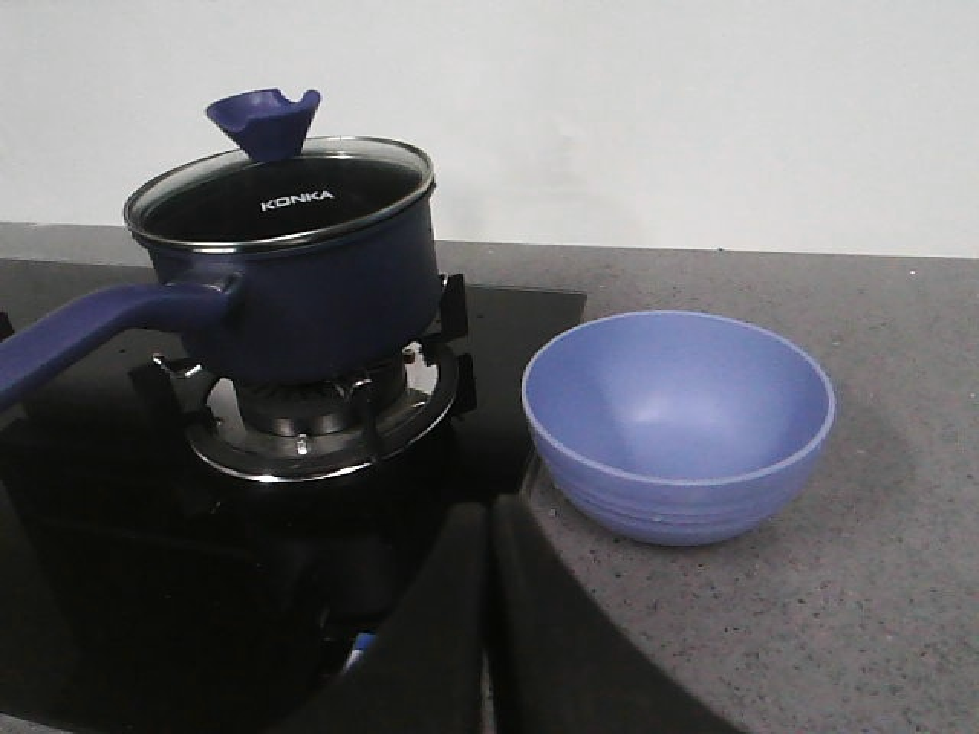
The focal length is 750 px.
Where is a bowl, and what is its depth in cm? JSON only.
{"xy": [681, 424], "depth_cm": 43.5}
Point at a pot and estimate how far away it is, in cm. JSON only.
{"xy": [291, 245], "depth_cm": 36.4}
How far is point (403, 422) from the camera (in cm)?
46.4
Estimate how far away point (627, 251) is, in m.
0.673
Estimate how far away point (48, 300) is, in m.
0.675
